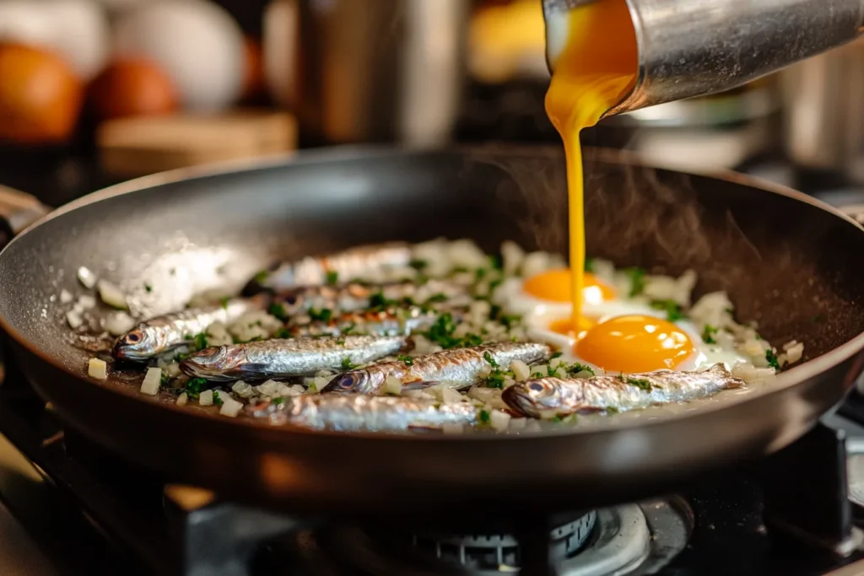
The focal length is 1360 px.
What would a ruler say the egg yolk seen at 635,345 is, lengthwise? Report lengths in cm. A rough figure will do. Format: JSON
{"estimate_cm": 4}
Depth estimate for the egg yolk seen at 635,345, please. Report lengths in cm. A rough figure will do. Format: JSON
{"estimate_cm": 45}
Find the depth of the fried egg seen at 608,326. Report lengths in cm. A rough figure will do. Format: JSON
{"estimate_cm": 45}
